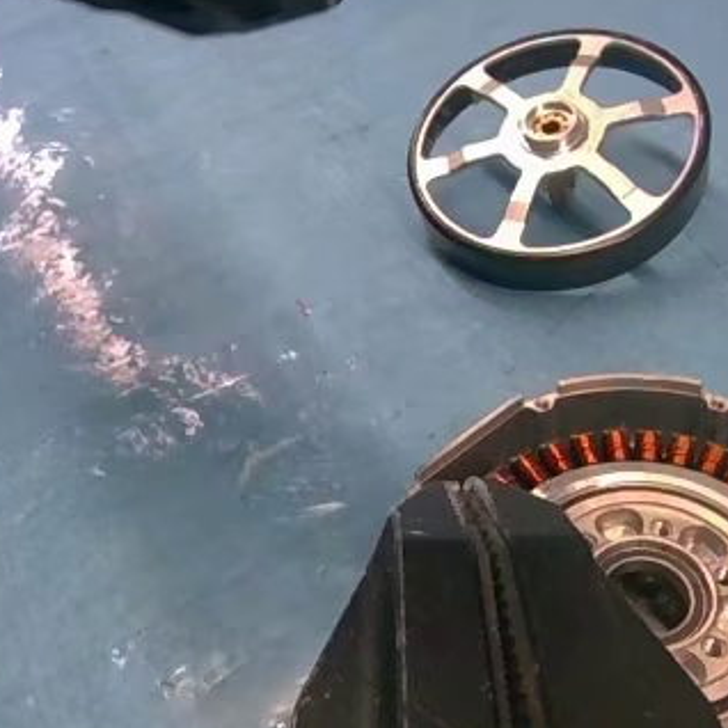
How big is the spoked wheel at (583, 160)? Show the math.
Actual size: about 7.9 cm
Opposite edges: (410, 160), (706, 160)
Size in the image = 706 - 410 = 296 px
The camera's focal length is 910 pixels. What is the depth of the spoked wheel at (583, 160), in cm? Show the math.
Distance = focal length * actual size / size in the image = 910 * 7.9 / 296 = 24.3 cm
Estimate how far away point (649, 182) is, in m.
0.249
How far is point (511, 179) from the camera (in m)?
0.258
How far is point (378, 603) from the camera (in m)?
0.075
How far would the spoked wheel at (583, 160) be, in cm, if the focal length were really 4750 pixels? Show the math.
Distance = focal length * actual size / size in the image = 4750 * 7.9 / 296 = 126.8 cm
